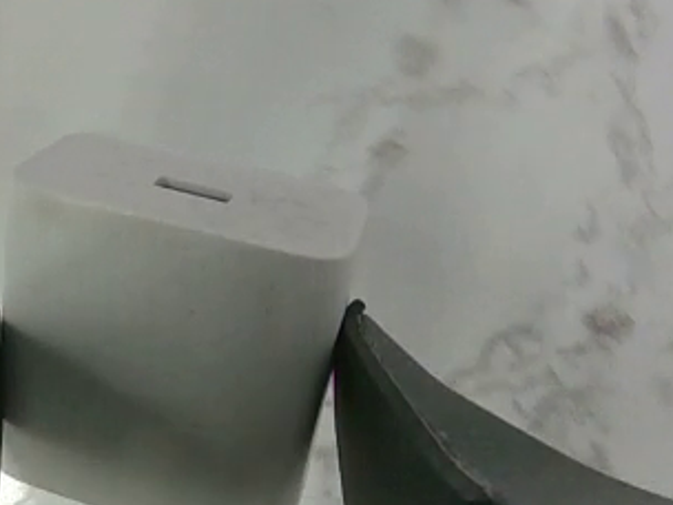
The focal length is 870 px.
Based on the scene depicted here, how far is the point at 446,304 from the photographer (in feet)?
0.877

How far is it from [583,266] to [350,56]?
3.66 inches

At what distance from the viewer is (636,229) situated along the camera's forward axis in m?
0.267

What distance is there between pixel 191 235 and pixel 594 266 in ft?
0.567

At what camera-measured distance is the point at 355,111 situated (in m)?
0.271

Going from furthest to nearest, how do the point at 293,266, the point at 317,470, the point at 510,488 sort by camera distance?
1. the point at 317,470
2. the point at 293,266
3. the point at 510,488

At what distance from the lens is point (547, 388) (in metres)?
0.265

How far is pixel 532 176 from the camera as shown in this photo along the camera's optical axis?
0.268 metres

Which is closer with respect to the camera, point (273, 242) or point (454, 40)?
point (273, 242)

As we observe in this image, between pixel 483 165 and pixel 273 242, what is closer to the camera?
pixel 273 242

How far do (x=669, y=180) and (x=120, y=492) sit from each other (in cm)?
19.2

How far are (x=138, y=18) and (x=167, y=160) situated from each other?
0.150 meters

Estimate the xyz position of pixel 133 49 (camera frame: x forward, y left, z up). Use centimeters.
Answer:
(27.5, 6.6, 6.6)

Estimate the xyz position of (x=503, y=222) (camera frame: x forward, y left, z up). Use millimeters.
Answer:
(268, -48, 9)

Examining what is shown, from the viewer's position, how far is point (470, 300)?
0.267 meters

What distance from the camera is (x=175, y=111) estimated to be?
0.898 ft

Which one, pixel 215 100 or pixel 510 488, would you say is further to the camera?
pixel 215 100

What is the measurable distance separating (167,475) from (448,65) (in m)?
0.174

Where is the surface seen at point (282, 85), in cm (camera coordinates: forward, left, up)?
(27.3, 1.7, 5.3)

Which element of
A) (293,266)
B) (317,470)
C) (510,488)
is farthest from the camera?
(317,470)

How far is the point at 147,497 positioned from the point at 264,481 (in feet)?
0.066

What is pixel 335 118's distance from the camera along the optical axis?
0.891ft

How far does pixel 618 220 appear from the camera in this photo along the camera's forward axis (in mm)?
267
